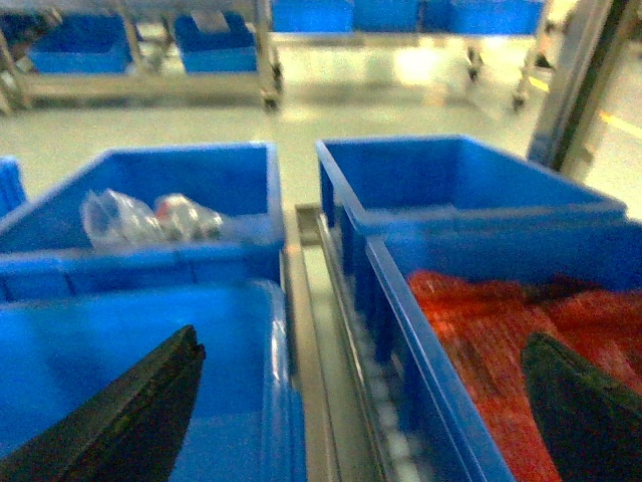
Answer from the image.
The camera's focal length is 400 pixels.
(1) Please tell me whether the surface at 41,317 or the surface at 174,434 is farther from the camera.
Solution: surface at 41,317
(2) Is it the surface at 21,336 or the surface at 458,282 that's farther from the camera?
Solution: surface at 458,282
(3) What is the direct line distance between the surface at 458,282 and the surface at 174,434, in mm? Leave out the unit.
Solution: 408
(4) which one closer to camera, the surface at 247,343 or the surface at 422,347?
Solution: surface at 422,347
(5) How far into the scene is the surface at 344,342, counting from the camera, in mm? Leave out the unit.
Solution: 609
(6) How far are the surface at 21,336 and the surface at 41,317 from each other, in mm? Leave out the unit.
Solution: 27
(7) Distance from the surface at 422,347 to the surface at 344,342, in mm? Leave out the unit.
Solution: 326
